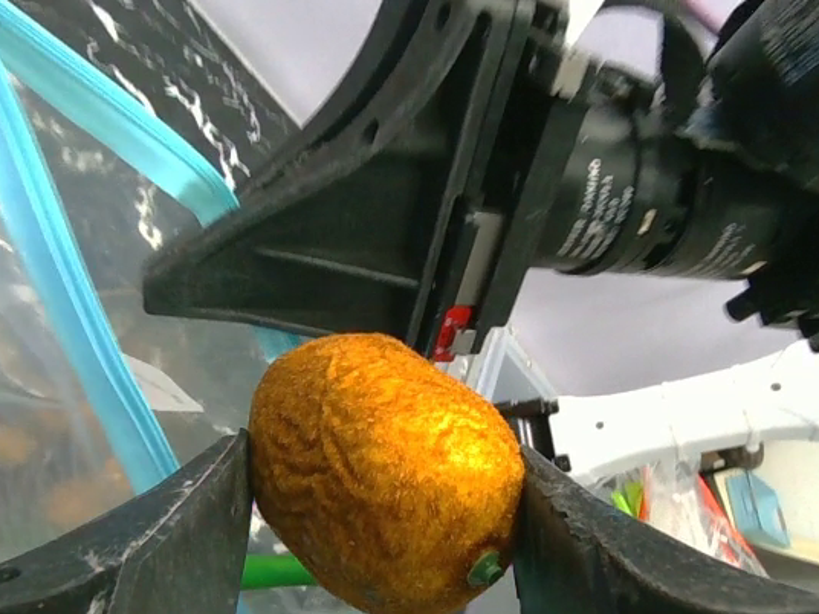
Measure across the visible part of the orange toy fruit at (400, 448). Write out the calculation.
Physical span ≈ 4.6 cm
Opposite edges: (312, 574), (451, 377)
Span in the image = sqrt((451 - 312)^2 + (574 - 377)^2) = 241 px
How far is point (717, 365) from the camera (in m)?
0.77
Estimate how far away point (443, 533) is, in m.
0.11
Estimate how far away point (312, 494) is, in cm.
11.8
